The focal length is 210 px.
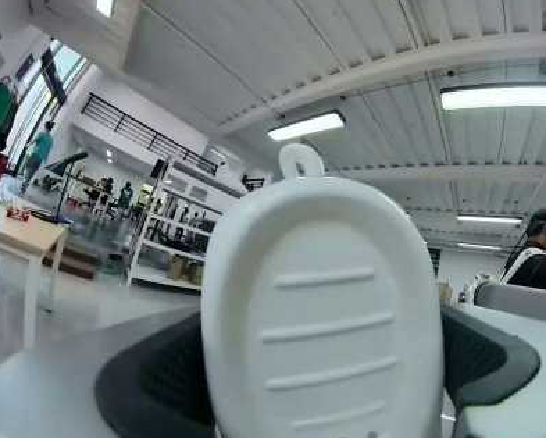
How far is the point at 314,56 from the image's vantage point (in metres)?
1.659

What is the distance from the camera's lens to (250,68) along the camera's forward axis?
2.136 m

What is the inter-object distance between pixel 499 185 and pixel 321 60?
3.372m

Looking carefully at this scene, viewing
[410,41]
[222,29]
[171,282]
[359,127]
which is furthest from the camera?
[171,282]

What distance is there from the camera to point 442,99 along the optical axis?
1.109 m

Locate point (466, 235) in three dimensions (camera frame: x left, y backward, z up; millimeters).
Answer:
(-5260, -4210, -575)

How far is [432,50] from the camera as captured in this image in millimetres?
987

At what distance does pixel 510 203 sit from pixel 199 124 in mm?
5967

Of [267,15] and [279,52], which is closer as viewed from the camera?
[267,15]

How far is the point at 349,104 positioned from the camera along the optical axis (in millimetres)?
2119

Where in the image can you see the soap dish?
[323,366]

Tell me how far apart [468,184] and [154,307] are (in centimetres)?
509.5

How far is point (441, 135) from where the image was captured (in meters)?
1.873

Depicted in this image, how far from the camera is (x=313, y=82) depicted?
6.516ft

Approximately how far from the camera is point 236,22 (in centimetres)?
156.3

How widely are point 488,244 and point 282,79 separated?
6.328 metres

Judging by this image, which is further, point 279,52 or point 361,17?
point 279,52

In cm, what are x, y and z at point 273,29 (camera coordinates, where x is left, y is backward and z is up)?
(9.8, -152.6, 172.5)
